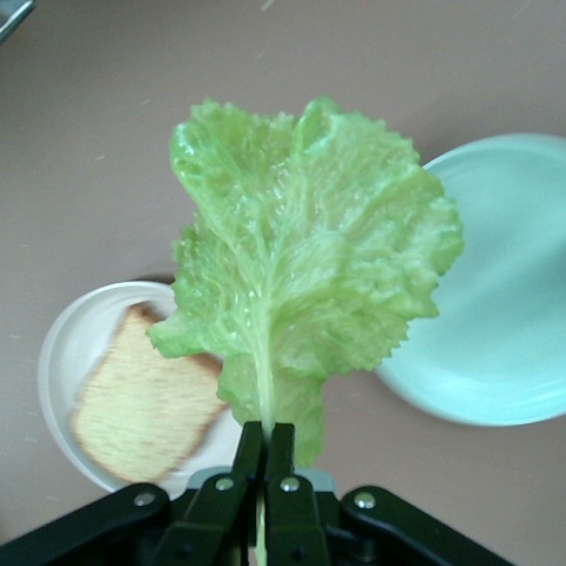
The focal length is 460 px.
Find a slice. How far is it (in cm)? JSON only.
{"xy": [147, 409], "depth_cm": 36.2}
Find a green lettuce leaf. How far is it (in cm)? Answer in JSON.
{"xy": [323, 236], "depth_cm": 15.1}
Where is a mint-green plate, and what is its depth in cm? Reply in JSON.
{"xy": [553, 300], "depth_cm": 32.3}
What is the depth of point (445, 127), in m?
0.32
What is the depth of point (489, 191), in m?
0.32
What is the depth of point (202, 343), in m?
0.16
